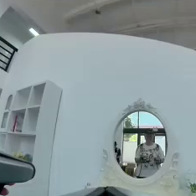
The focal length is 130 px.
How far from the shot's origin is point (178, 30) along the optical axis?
3510 mm

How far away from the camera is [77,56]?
5.939 feet

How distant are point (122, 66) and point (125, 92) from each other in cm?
32.4

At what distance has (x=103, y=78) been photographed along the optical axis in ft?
4.659

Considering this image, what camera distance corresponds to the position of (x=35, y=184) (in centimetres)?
108.3

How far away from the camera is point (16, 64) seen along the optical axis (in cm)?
285.3

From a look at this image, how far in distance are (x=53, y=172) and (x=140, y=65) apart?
1511mm

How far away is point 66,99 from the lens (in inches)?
61.44

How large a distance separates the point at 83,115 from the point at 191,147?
1.056m

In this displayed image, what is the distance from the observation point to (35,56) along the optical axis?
2468mm

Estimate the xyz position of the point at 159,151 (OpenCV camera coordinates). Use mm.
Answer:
(488, 407, 870)

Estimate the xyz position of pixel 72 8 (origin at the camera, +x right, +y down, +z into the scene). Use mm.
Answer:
(-897, -3148, 4116)

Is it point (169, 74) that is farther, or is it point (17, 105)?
point (17, 105)

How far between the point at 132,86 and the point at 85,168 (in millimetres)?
916

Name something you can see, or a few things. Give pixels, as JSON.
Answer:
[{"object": "mirror", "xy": [141, 143]}]

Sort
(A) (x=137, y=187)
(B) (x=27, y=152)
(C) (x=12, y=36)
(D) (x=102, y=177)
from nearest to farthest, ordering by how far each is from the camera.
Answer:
1. (A) (x=137, y=187)
2. (D) (x=102, y=177)
3. (B) (x=27, y=152)
4. (C) (x=12, y=36)

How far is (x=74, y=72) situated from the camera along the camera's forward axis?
5.538ft

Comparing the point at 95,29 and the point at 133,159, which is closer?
the point at 133,159
